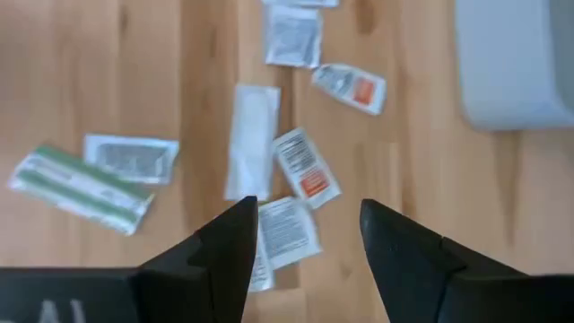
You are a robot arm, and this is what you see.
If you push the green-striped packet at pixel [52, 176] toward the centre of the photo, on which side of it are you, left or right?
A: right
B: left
B
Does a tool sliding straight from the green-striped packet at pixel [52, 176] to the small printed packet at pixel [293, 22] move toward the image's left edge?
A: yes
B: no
B
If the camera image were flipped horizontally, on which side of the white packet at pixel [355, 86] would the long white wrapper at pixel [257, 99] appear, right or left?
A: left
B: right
B
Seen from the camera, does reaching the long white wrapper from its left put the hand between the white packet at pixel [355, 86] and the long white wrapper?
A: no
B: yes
A
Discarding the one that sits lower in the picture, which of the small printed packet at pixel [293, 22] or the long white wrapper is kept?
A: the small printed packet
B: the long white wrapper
A
